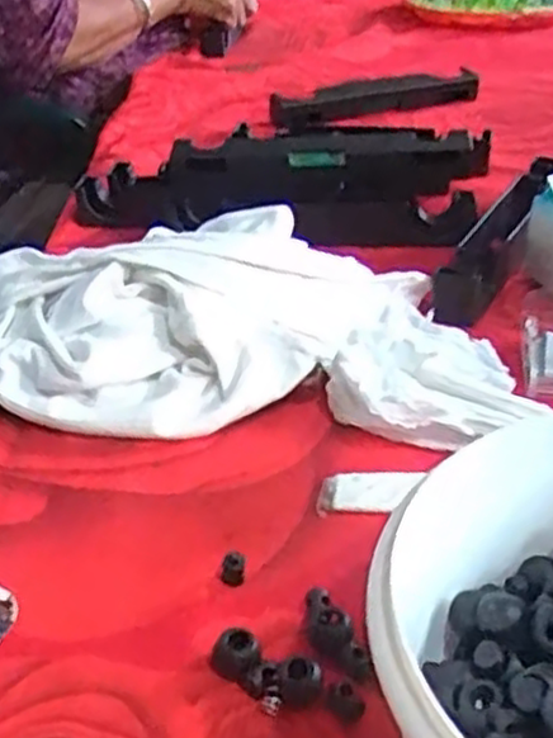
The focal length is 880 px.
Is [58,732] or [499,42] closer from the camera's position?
[58,732]

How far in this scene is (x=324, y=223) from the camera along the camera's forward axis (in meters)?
0.552

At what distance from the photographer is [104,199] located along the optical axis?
60.3cm

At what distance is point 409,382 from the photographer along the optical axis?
379 millimetres

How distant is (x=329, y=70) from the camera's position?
902 mm

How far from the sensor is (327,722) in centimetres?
27.9

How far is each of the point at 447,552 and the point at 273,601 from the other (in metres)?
0.073

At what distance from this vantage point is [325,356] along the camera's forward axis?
1.347 feet

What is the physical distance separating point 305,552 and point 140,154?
0.485m

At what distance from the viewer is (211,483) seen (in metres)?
0.373

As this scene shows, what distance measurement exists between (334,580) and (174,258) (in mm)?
183

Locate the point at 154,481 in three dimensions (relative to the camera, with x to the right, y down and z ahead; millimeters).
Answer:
(-51, 47, 370)

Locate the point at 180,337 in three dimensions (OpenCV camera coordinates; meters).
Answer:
(-0.045, -0.014, 0.409)

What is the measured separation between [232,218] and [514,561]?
24.3cm

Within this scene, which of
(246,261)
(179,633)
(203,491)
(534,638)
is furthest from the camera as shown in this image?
(246,261)

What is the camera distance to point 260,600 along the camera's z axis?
0.322m

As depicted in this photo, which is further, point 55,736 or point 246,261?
point 246,261

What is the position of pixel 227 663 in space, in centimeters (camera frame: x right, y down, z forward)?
(-1.6, 9.7, 29.3)

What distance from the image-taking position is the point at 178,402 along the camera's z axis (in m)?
0.396

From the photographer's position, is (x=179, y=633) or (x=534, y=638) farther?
(x=179, y=633)

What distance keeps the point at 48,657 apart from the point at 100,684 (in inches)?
0.87

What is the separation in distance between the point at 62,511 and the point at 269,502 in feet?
0.279

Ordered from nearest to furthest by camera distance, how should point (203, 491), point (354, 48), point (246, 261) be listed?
point (203, 491), point (246, 261), point (354, 48)
